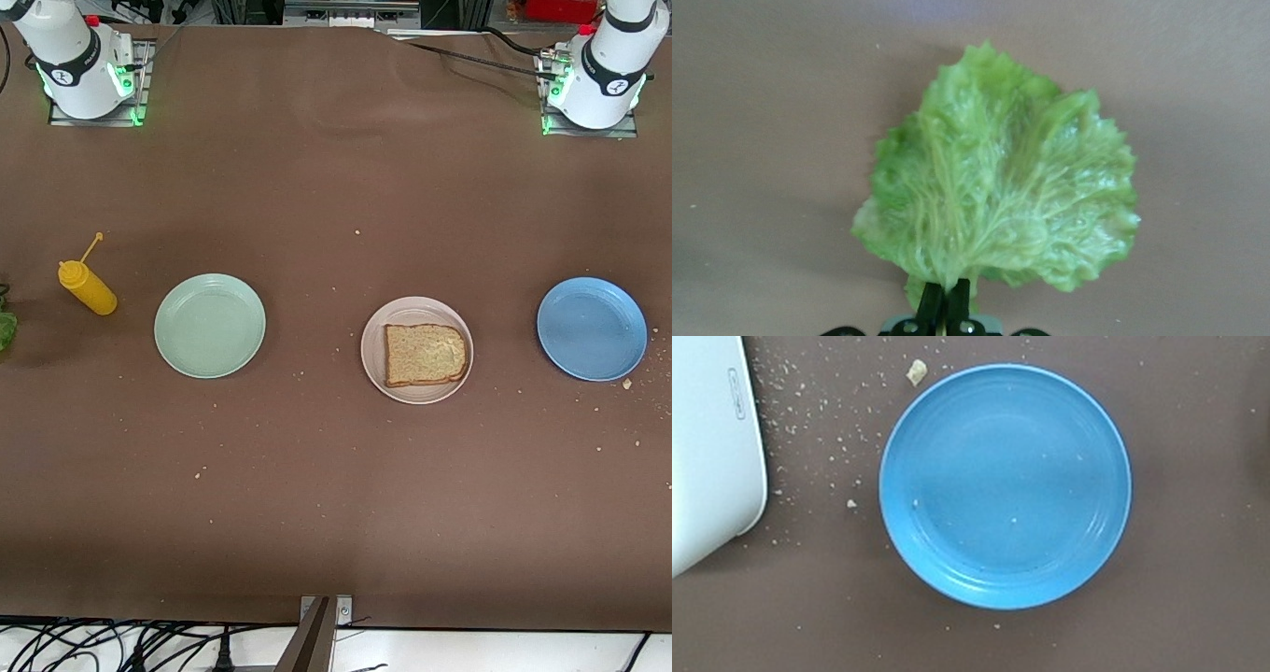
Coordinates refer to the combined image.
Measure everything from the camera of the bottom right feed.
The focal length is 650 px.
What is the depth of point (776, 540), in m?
0.553
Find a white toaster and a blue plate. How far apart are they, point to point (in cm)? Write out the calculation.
White toaster: at (674, 380), depth ≈ 39.1 cm
Blue plate: at (1006, 484), depth ≈ 52.8 cm
Gap across the image ≈ 21.4 cm
Depth gap = 52.8 − 39.1 = 13.7 cm
Straight-line distance = √(gap across the image² + depth gap²) = √(21.4² + 13.7²) = 25.4 cm
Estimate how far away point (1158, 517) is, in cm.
53.6
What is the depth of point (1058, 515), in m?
0.532
